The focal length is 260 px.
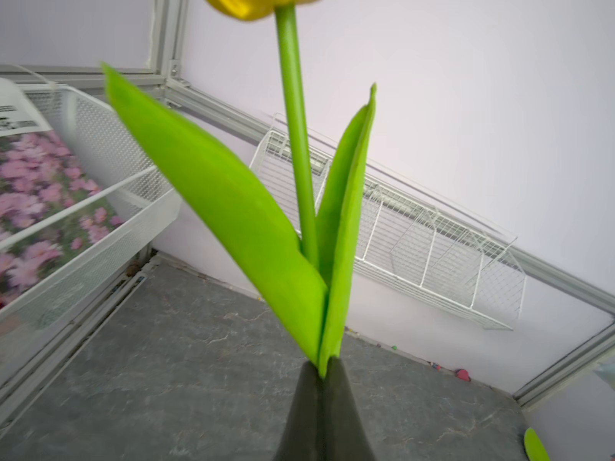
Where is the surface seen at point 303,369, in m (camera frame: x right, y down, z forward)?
(-0.001, 0.044, 0.088)

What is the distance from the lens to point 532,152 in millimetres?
478

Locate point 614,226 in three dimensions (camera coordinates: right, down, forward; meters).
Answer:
(0.663, -0.009, 0.532)

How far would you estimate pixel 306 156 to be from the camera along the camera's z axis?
7.8cm

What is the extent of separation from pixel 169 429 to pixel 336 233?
495mm

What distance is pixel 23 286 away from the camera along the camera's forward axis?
7.86 inches

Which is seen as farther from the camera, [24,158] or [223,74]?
[223,74]

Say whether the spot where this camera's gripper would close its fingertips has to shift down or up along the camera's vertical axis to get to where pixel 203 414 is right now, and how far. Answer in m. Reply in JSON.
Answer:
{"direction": "down", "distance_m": 0.242}

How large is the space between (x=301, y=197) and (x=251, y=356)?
1.830 ft

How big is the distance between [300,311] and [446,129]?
51.3cm

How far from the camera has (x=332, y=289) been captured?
82mm

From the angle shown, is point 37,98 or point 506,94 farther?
point 506,94

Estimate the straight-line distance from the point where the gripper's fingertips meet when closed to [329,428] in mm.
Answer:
36

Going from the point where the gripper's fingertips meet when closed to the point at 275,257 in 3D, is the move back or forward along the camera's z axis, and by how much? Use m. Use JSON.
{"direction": "back", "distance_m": 0.020}

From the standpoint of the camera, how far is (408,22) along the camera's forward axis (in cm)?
40.7

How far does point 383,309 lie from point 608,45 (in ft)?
2.093

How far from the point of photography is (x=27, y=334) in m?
0.194

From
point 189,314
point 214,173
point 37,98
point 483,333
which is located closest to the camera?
point 214,173

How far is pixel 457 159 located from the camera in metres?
0.496

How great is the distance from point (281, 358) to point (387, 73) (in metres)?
0.576

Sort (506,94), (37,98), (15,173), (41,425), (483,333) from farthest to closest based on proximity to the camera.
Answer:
1. (483,333)
2. (506,94)
3. (41,425)
4. (37,98)
5. (15,173)

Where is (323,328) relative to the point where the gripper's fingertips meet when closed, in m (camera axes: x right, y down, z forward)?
(0.002, -0.020, -0.013)

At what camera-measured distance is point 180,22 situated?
454mm

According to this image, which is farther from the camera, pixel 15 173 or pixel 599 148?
pixel 599 148

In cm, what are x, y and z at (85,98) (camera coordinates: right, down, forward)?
(-25.0, -13.9, 29.8)

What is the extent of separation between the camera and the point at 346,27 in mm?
419

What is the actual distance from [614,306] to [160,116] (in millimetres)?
981
